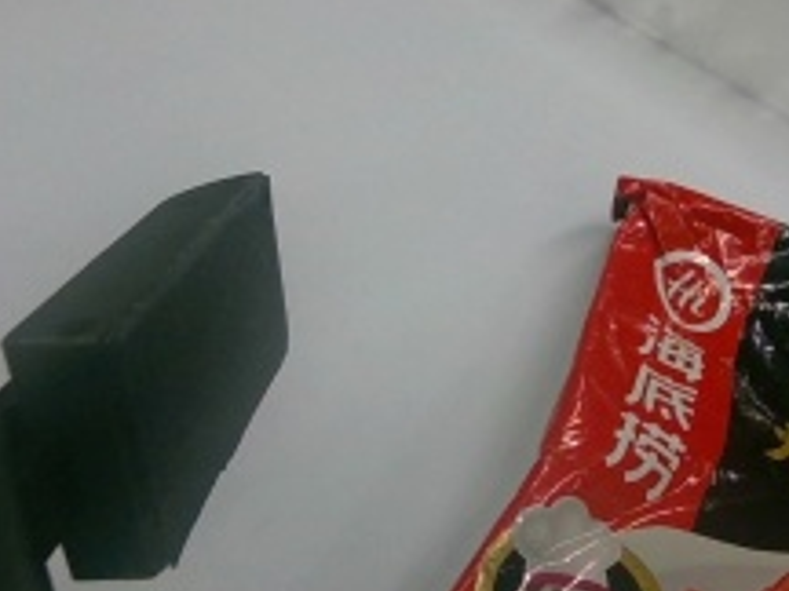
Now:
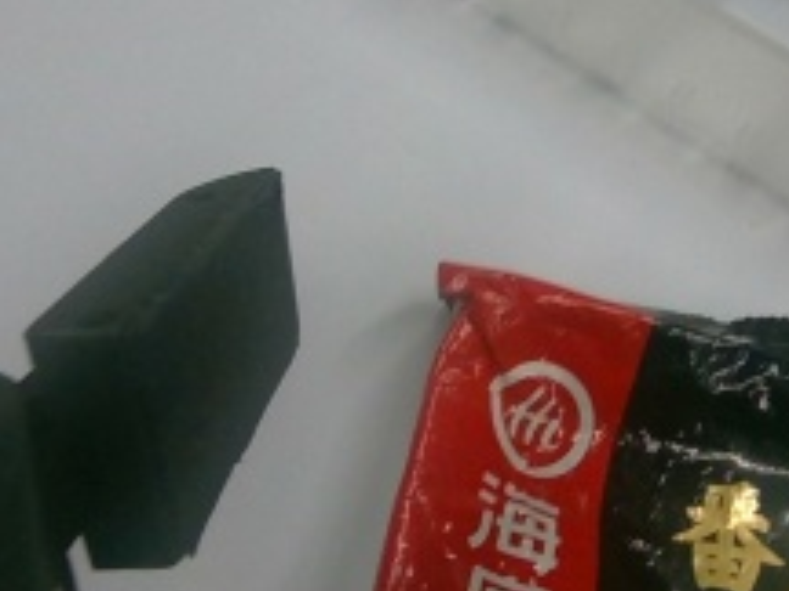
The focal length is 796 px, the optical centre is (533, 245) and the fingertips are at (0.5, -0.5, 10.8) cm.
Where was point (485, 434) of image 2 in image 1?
[652, 290]
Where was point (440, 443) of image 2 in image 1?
[618, 287]
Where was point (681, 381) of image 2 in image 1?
out of view
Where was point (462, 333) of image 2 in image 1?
[635, 223]
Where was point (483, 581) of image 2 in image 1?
[648, 374]
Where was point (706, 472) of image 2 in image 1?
out of view
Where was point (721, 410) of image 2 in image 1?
out of view
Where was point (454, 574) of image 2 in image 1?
[628, 364]
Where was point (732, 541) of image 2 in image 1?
out of view
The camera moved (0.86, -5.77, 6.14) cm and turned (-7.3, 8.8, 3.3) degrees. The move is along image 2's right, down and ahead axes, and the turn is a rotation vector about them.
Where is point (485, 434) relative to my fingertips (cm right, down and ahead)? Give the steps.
In image 1: (652, 290)
Lens distortion: small
Corrected for the turn = (652, 290) rotated by (7.3, -8.8, -3.3) degrees = (528, 185)
Parallax in y = 185 - 434 = -249 px
Pixels from centre = 185 - 245 = -60 px
Depth = (focal length * move down - pixels from centre * move ahead) / parallax = (796 * (-5.77) - (-60) * 6.14) / (-249) = (-4592.92 - (-368.4)) / (-249) = -4224.52 / (-249) = 17.0 cm
Right of the camera = (x - centre x) * depth / focal length = (485 - 533) * 17.0 / 796 = -1.0 cm
Down from the camera = (y - centre y) * depth / focal length = (434 - 245) * 17.0 / 796 = 4.0 cm
Offset = (right, down, depth) - fingertips = (-1.0, 4.0, 17.0) - (0.5, -0.5, 10.8) = (-1.5, 4.5, 6.2) cm
Between the fingers? no
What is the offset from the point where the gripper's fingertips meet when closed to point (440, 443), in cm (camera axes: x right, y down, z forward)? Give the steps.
In image 1: (618, 287)
Lens distortion: small
Corrected for the turn = (618, 287) rotated by (7.3, -8.8, -3.3) degrees = (495, 184)
Parallax in y = 184 - 443 = -259 px
Pixels from centre = 184 - 245 = -61 px
Depth = (focal length * move down - pixels from centre * move ahead) / parallax = (796 * (-5.77) - (-61) * 6.14) / (-259) = (-4592.92 - (-374.54)) / (-259) = -4218.38 / (-259) = 16.3 cm
Right of the camera = (x - centre x) * depth / focal length = (440 - 533) * 16.3 / 796 = -1.9 cm
Down from the camera = (y - centre y) * depth / focal length = (443 - 245) * 16.3 / 796 = 4.1 cm
Offset = (right, down, depth) - fingertips = (-1.9, 4.1, 16.3) - (0.5, -0.5, 10.8) = (-2.4, 4.6, 5.5) cm
Between the fingers? no
